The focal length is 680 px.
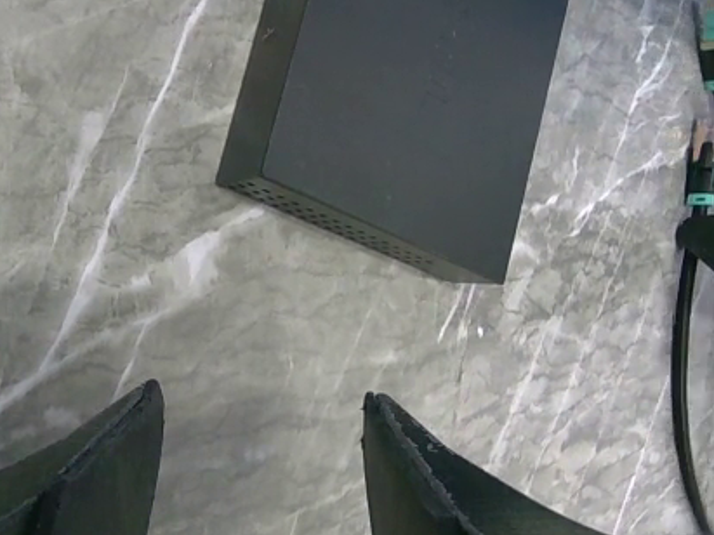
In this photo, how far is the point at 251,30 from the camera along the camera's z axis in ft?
0.65

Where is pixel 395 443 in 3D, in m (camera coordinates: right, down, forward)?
(0.006, 0.028, 0.109)

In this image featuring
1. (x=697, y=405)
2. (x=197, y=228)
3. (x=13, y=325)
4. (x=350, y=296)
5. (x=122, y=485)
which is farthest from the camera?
(x=697, y=405)

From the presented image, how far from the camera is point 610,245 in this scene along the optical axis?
31.7 cm

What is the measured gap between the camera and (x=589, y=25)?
302 millimetres

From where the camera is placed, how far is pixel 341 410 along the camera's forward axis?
0.22m

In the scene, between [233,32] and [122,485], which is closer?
[122,485]

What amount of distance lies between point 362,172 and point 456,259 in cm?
4.5

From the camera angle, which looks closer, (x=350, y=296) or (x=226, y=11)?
(x=226, y=11)

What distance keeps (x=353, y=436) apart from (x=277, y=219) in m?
0.08

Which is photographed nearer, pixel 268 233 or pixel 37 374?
pixel 37 374

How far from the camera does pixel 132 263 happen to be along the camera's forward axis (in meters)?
0.17

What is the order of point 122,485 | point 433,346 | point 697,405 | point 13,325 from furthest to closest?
1. point 697,405
2. point 433,346
3. point 13,325
4. point 122,485

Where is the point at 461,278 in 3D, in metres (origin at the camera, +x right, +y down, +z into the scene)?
(0.035, 0.004, 0.237)

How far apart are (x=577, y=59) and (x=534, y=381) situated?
133 millimetres

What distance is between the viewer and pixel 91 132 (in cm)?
16.8

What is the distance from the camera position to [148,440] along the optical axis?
130 millimetres

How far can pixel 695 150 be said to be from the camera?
0.36 metres

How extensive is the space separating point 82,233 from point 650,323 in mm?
276

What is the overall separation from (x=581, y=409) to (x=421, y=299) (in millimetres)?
113

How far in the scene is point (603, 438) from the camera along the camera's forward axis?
1.049ft

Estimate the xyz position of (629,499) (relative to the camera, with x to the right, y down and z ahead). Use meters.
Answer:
(0.132, 0.113, 0.336)

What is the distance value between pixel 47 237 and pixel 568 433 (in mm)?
234
